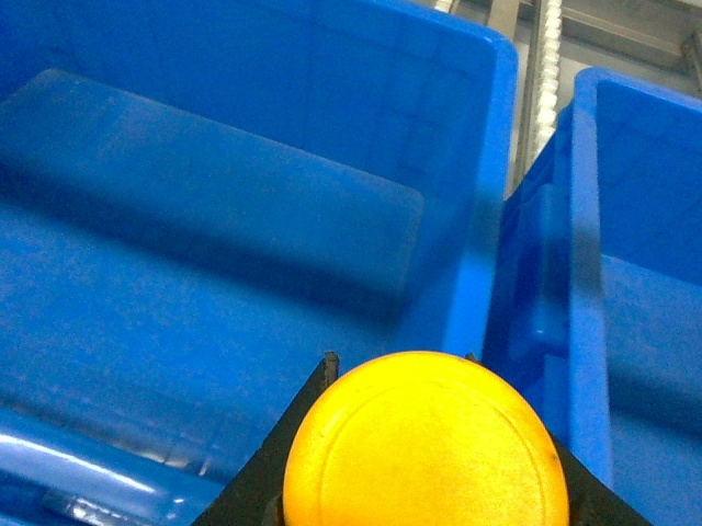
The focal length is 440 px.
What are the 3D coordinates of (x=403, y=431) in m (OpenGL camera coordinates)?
(0.007, -0.023, -0.064)

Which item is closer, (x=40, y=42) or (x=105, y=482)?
(x=105, y=482)

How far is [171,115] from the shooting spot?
0.42 meters

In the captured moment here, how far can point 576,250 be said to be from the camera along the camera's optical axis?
20.8 cm

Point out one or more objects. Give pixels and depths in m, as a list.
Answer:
- yellow button (429, 443): 0.063 m

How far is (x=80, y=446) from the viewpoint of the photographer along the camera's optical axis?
13.2 centimetres

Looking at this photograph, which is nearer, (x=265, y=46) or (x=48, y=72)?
(x=265, y=46)

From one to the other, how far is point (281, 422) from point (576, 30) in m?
0.94

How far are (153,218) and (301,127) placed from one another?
152 mm

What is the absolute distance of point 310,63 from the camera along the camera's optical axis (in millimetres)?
340

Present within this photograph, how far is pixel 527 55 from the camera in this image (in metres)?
0.69

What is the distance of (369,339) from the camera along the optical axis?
0.34 metres

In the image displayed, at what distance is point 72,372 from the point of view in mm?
296

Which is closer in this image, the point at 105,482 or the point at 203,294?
the point at 105,482

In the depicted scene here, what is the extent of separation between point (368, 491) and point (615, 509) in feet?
0.11

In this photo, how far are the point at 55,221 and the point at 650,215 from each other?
0.49m

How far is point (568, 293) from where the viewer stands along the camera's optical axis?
0.681 ft

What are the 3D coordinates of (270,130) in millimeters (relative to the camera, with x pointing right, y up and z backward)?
(-83, 137, -415)
